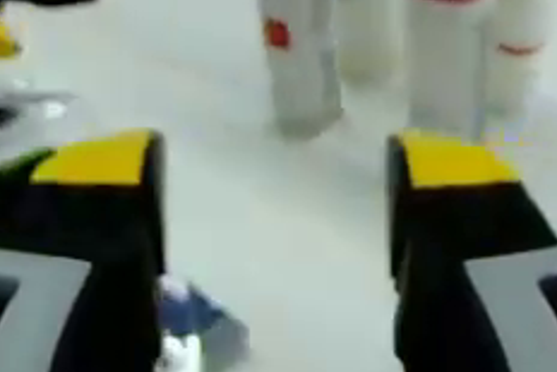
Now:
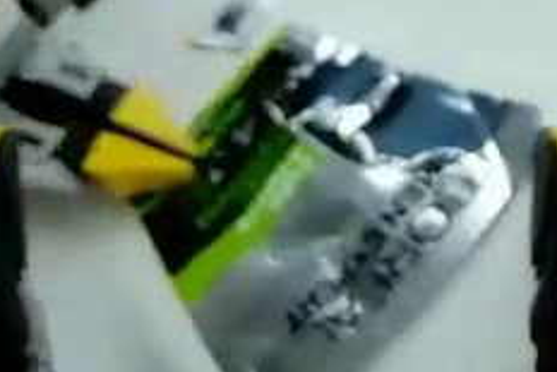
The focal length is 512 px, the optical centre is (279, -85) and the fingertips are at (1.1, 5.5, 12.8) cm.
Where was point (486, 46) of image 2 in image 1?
[214, 257]
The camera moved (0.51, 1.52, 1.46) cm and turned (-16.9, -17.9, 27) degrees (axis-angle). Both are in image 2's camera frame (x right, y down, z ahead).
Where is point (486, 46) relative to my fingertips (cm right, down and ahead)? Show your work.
In image 1: (214, 257)
Lens distortion: too large to triangulate
Depth by eye ~ 15.9 cm
Right of the camera ~ 7.0 cm
Down from the camera ~ 4.5 cm
Offset = (right, down, depth) - fingertips = (7.0, 4.5, 15.9) - (1.1, 5.5, 12.8) = (5.9, -1.0, 3.1) cm
Between the fingers? no
